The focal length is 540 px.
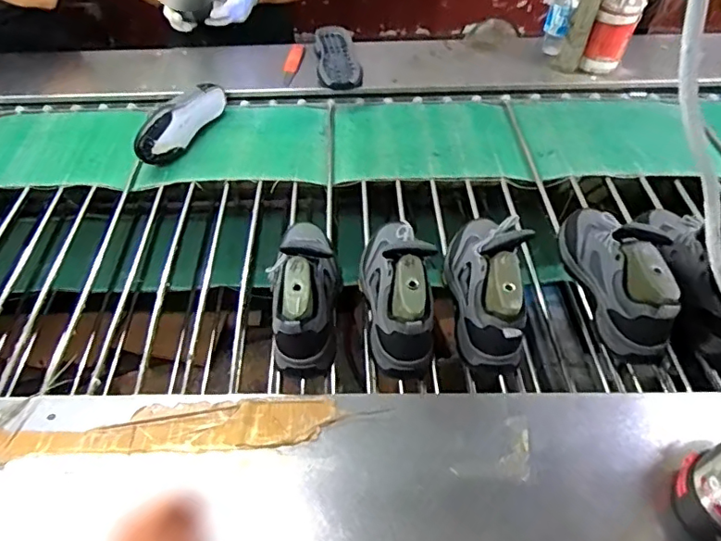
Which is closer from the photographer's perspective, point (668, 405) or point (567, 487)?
point (567, 487)

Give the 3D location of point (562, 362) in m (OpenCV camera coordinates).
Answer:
(0.439, 0.202, 1.221)

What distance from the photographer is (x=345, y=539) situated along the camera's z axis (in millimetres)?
619

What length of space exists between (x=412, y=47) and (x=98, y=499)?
1.20 metres

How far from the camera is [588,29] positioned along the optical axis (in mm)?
1265

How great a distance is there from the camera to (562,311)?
130.6cm

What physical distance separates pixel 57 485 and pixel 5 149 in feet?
2.52

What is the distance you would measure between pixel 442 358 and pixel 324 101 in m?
0.67

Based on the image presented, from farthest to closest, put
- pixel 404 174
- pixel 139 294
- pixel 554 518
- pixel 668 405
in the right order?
pixel 139 294
pixel 404 174
pixel 668 405
pixel 554 518

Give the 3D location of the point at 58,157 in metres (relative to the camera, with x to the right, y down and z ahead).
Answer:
(-0.625, -0.235, 1.061)

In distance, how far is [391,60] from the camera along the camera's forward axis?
131.7cm

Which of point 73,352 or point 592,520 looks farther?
point 73,352

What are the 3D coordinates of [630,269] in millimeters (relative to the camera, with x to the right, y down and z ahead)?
(382, -2, 801)

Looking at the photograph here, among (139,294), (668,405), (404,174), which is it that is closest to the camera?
(668,405)

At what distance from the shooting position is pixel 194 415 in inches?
27.48

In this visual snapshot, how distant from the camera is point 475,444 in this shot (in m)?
0.69

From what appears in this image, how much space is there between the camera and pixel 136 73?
1.36 metres

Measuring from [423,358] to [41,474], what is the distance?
52.8 centimetres

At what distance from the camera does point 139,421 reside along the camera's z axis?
2.253 feet

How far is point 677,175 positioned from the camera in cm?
110.5

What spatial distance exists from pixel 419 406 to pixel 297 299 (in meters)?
0.22

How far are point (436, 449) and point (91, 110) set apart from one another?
103.6cm

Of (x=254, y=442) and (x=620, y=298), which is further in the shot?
(x=620, y=298)
